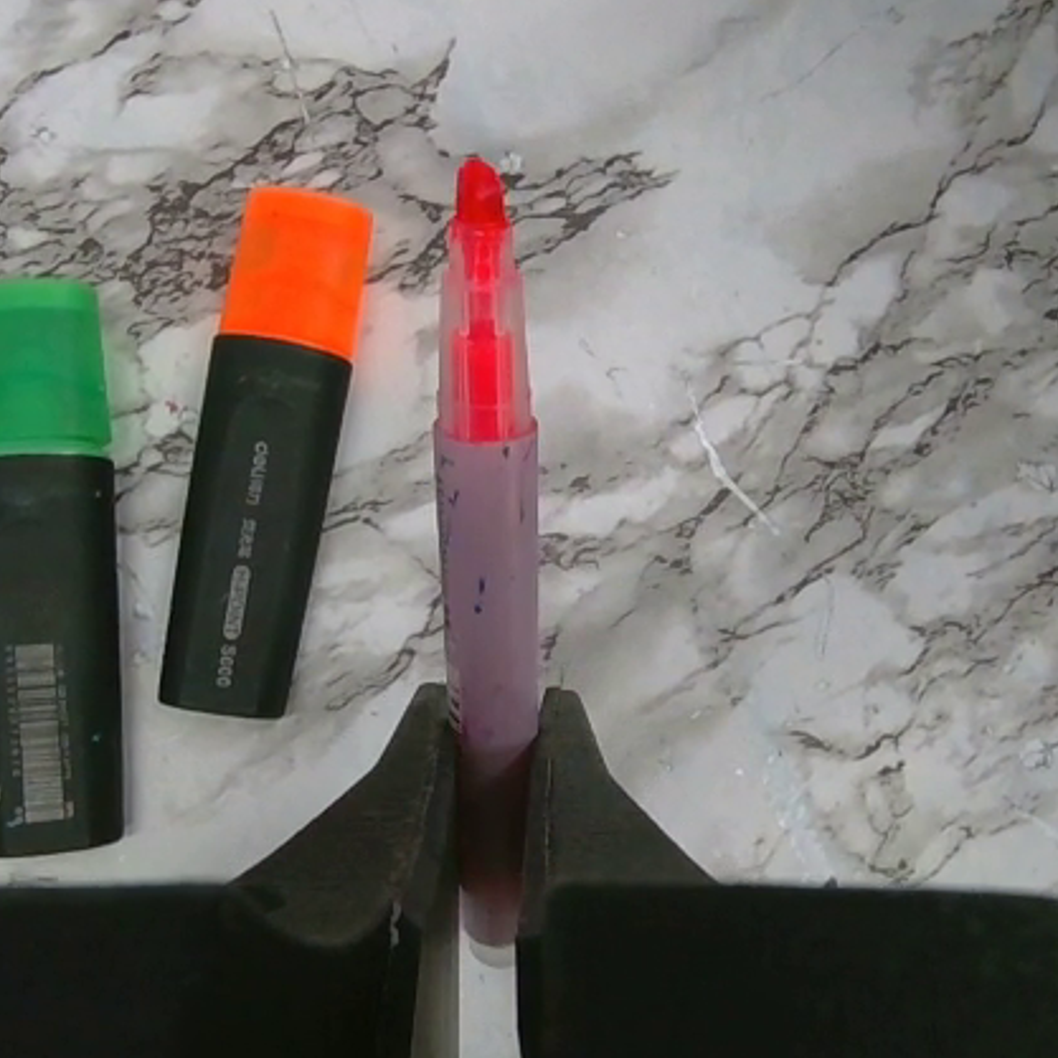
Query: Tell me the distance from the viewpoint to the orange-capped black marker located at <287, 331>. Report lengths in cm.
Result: It's about 19.5 cm away.
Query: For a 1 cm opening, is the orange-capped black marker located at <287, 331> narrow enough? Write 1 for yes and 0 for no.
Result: 0
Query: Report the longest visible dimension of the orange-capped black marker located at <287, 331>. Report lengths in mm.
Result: Around 105 mm, longest side.
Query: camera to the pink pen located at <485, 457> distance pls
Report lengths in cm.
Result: I'd estimate 10.0 cm.
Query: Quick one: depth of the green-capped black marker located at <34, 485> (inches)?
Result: Approximately 7.2 in.
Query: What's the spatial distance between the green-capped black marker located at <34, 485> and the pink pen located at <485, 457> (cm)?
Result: Around 12.1 cm, point to point.
